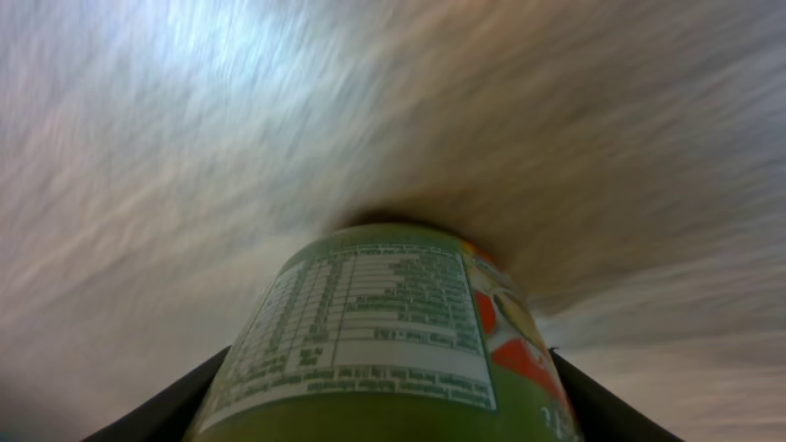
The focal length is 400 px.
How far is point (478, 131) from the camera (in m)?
0.077
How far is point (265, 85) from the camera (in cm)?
8.2
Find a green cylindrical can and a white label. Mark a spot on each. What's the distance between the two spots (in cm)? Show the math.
Green cylindrical can: pixel (388, 350), depth ≈ 5.9 cm
White label: pixel (364, 327), depth ≈ 6.2 cm
Difference in the image plane ≈ 0.5 cm
Depth difference = 6.2 − 5.9 = 0.3 cm
Straight-line distance = √(difference in the image plane² + depth difference²) = √(0.5² + 0.3²) = 0.6 cm
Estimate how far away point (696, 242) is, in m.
0.080
